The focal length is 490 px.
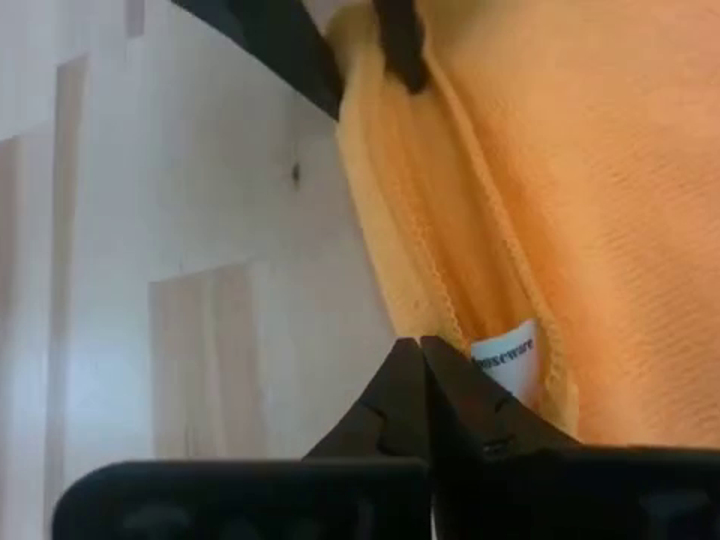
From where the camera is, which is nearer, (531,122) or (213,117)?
(531,122)

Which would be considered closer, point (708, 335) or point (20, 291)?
point (708, 335)

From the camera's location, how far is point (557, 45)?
0.436ft

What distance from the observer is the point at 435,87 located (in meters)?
0.140

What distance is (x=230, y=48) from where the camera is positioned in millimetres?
179

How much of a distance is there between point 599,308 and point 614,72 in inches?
2.48

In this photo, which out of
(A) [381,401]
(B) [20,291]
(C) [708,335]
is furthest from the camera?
(B) [20,291]

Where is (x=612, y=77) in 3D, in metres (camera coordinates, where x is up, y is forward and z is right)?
(0.051, 0.127, 0.066)

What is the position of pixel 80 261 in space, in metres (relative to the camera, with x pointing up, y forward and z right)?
(0.003, 0.177, -0.102)

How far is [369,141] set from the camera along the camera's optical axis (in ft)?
0.440

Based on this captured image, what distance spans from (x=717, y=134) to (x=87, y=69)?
0.220 m

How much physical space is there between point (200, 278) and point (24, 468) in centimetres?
8.9

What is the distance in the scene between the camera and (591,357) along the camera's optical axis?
11.2 centimetres

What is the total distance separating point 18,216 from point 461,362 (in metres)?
0.188

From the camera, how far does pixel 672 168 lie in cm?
11.7

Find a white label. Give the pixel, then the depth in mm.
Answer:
(504, 360), 106 mm

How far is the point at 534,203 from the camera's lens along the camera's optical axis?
124 millimetres

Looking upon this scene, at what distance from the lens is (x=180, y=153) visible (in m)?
0.175
